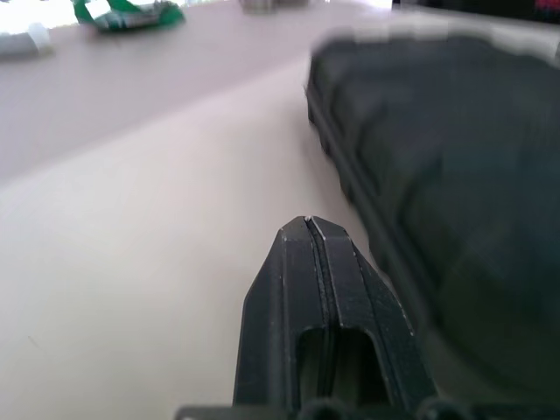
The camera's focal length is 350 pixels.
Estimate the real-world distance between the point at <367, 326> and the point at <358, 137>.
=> 0.114 m.
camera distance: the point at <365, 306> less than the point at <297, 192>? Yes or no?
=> Yes.
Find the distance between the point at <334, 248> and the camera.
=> 0.073 m.
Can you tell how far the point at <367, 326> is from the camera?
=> 0.059 m.
